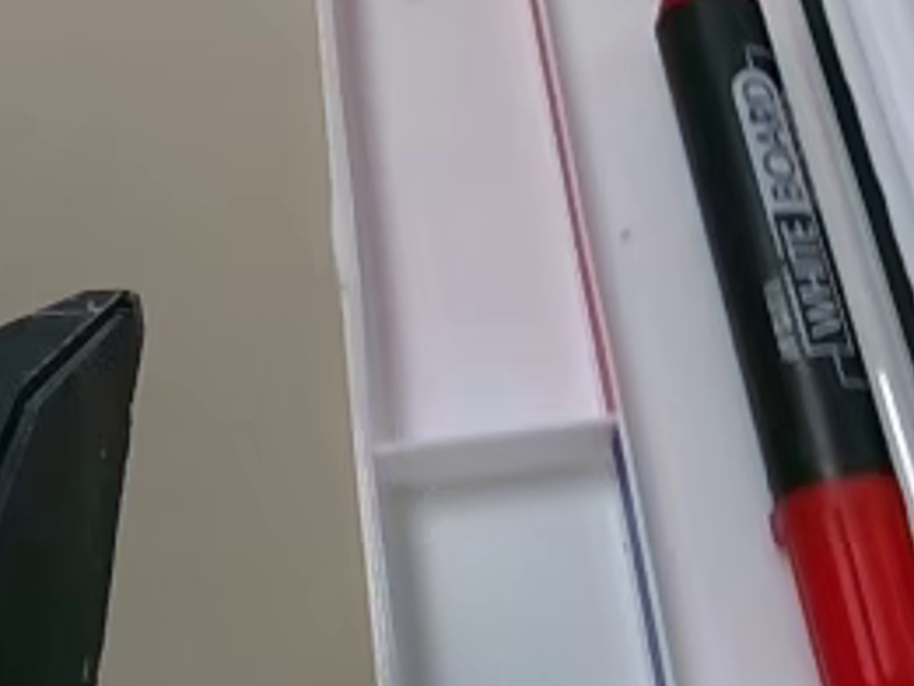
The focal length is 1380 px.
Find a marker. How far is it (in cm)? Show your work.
Location: (838, 498)
Edge pixels: (745, 368), (853, 337)
Apparent span = sqrt((853 - 745)**2 + (368 - 337)**2) = 112 px
Physical span ~ 1.6 cm
Depth = focal length * physical span / apparent span = 1380 * 1.6 / 112 = 19.7 cm
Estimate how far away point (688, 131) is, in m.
0.229
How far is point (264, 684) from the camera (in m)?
0.198
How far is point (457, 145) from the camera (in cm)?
23.7
